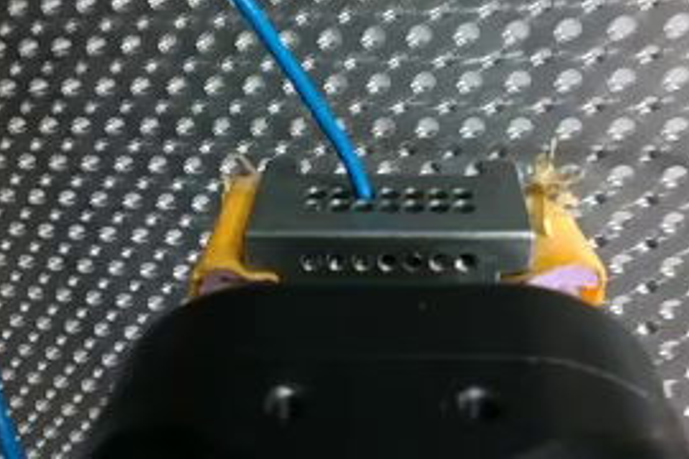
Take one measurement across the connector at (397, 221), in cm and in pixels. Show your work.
Physical size: about 4.3 cm
Edge pixels: (248, 221), (529, 221)
Size in the image = 529 - 248 = 281 px
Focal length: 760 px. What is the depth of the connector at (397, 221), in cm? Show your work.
Distance = focal length * physical size / size in the image = 760 * 4.3 / 281 = 11.6 cm
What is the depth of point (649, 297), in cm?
32.9
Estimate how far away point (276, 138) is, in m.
0.356
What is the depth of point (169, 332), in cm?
8.1
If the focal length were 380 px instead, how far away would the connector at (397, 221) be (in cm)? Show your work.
Distance = focal length * physical size / size in the image = 380 * 4.3 / 281 = 5.8 cm
